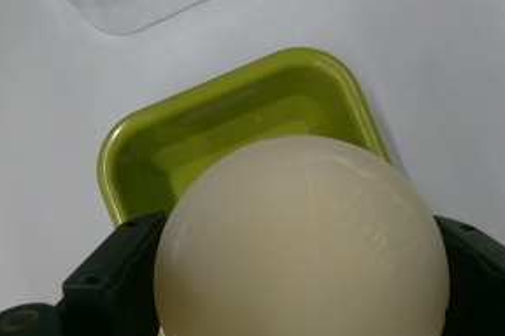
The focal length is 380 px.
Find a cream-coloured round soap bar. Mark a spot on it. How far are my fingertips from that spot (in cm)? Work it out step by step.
Where the fingertips would meet: at (285, 230), depth ≈ 11.2 cm
Cream-coloured round soap bar: at (300, 263), depth ≈ 7.5 cm
Ahead = object depth - fingertip depth = 7.5 - 11.2 = -3.7 cm
Right of the fingertips ≈ 0.0 cm
Down from the fingertips ≈ 0.4 cm
Total distance = sqrt(ahead^2 + right^2 + down^2) = sqrt((-3.7)^2 + 0.0^2 + 0.4^2) = 3.7 cm
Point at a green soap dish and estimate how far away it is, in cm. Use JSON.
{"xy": [293, 93], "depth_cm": 14.0}
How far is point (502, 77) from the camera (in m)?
0.154
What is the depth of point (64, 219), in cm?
16.7
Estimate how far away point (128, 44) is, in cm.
16.8
